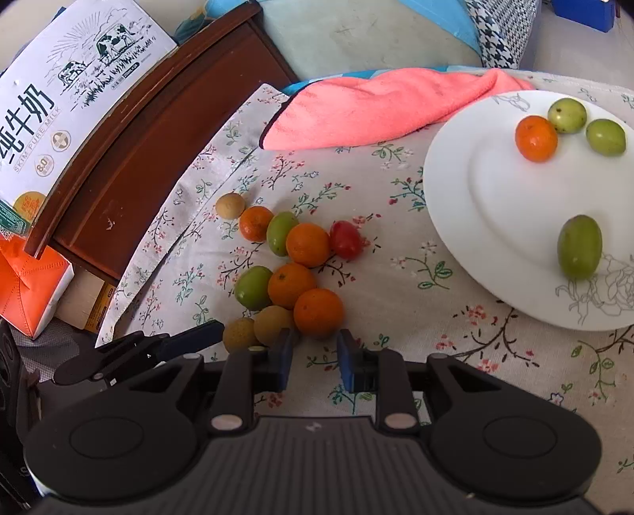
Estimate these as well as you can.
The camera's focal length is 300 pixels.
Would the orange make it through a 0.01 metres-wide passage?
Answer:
no
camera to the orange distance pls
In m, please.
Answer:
0.165 metres
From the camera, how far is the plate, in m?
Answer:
0.152 metres
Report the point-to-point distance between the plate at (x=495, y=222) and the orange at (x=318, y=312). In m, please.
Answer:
0.120 metres
